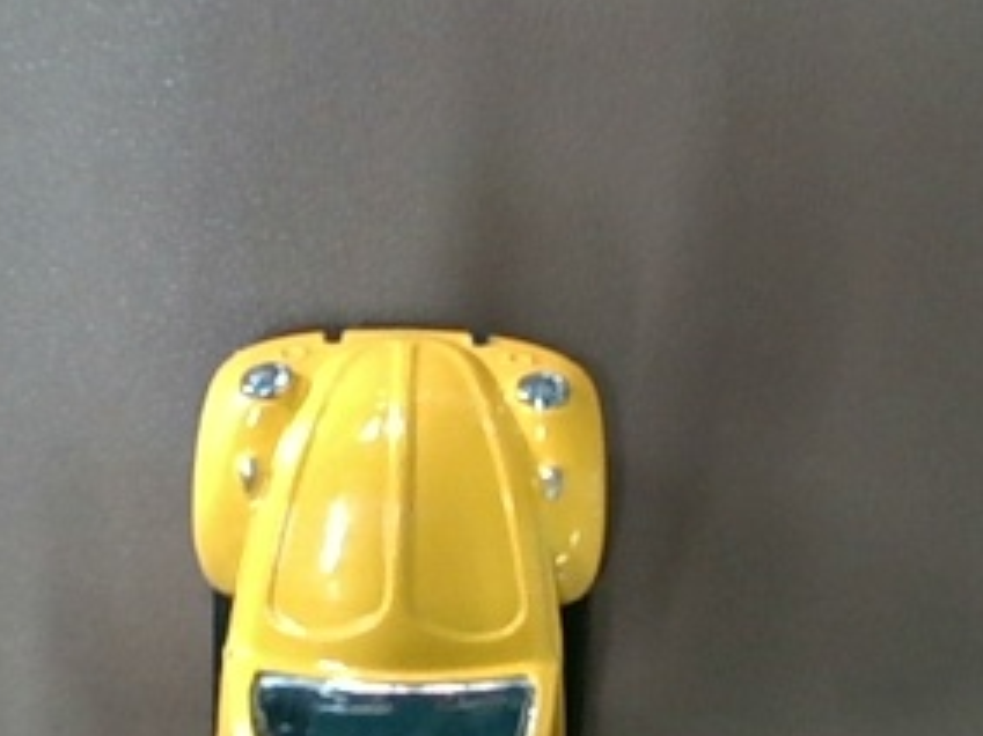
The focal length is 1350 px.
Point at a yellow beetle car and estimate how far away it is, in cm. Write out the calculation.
Location: (401, 484)
Endpoints: (217, 729), (564, 729)
Size in the image = 564 − 217 = 347 px
True size ≈ 3.6 cm
Depth = focal length × true size / size in the image = 1350 × 3.6 / 347 = 14.0 cm
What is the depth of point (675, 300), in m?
0.168
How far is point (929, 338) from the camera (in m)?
0.169
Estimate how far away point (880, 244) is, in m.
0.168
